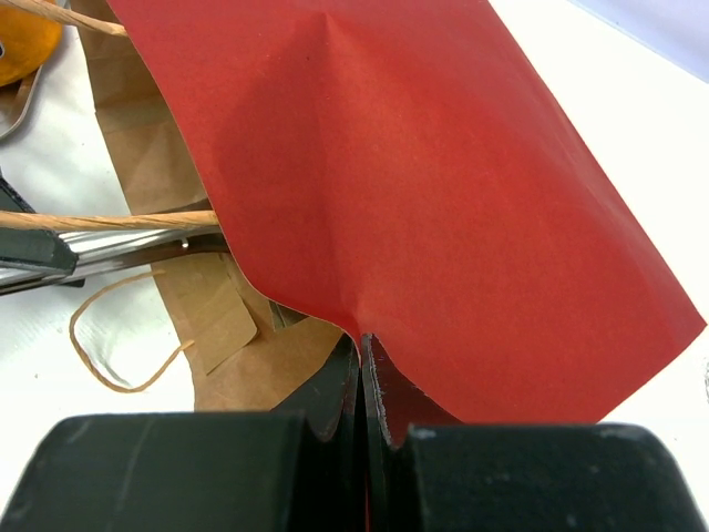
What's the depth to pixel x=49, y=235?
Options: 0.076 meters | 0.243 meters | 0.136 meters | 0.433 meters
0.243 meters
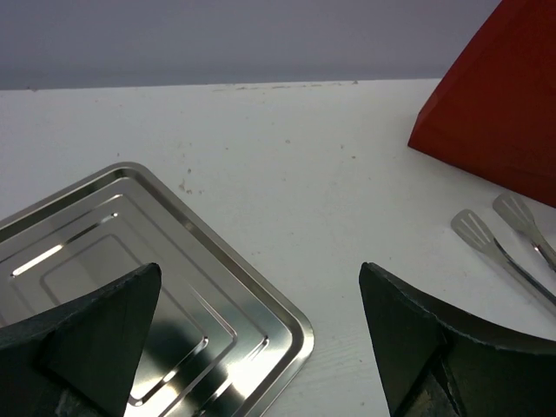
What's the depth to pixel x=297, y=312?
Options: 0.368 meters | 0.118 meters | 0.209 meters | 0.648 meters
0.368 meters
